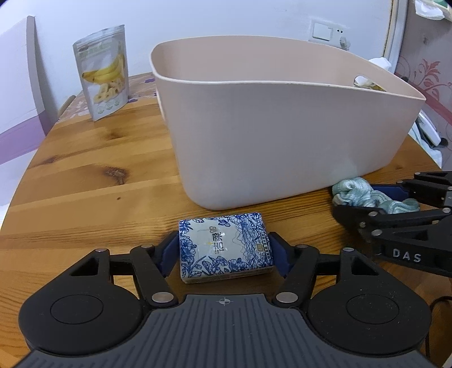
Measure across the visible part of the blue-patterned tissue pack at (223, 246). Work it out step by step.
Physical span ≈ 4.3 cm
Endpoints: (220, 216), (228, 279)
Span in pixels = √((228 - 220)² + (279 - 216)²) = 64 px
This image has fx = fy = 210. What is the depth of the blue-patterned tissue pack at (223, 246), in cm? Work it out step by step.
Distance = focal length · physical span / span in pixels = 210 · 4.3 / 64 = 14.1 cm
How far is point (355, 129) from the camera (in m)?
0.131
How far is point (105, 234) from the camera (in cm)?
16.6
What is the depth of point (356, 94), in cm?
10.3
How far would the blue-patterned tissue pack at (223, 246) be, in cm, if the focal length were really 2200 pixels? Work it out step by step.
Distance = focal length · physical span / span in pixels = 2200 · 4.3 / 64 = 147.8 cm
